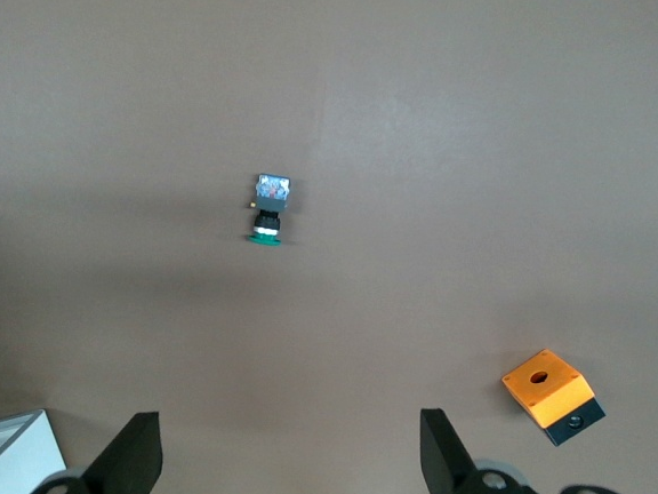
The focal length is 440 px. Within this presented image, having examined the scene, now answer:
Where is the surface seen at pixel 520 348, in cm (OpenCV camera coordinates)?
(24.7, 13.1, 57.1)

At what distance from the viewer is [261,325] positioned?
1.780ft

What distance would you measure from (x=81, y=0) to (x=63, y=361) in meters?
0.41

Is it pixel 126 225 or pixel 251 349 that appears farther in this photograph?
pixel 251 349

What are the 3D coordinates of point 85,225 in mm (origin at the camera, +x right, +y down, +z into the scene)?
(-283, -25, 506)

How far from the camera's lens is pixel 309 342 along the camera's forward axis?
1.808 feet

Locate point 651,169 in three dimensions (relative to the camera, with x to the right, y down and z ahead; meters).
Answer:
(0.388, -0.093, 0.537)

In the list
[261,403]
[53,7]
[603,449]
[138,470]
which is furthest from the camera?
[603,449]

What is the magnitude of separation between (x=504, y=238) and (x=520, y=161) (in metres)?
0.09

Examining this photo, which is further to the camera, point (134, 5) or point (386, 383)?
point (386, 383)

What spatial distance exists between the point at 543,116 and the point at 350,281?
296 mm

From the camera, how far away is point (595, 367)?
22.99 inches

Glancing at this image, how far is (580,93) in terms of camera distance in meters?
0.51

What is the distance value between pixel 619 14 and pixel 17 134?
26.84 inches

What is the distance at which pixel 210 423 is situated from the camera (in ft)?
1.85

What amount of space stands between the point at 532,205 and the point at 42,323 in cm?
61.0

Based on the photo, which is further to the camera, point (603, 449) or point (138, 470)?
point (603, 449)

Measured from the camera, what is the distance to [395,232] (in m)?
0.53

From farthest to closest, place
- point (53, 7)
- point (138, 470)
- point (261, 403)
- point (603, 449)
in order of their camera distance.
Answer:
point (603, 449) → point (261, 403) → point (53, 7) → point (138, 470)

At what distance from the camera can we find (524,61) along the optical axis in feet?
1.65

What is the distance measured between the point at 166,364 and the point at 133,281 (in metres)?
0.11

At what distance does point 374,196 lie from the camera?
1.711 feet

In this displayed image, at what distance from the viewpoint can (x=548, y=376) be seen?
20.97 inches
